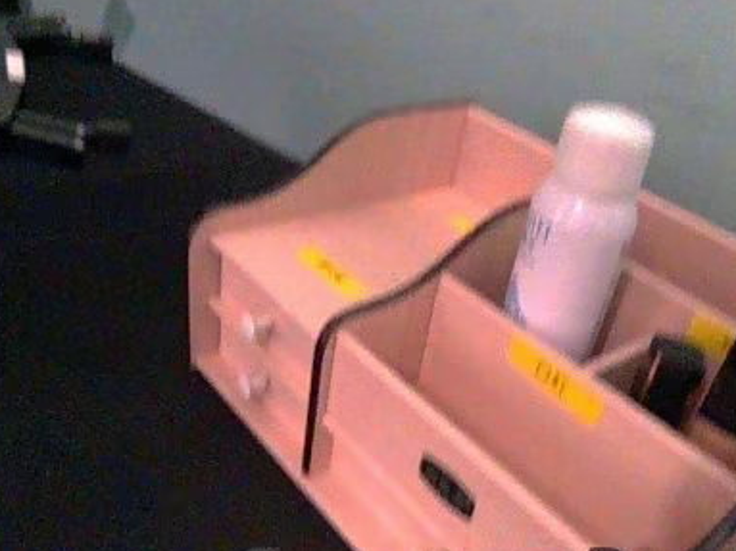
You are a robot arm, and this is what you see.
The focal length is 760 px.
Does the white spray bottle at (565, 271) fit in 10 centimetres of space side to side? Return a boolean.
True

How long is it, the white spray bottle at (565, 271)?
The maximum extent of the white spray bottle at (565, 271) is roughly 9.9 centimetres.

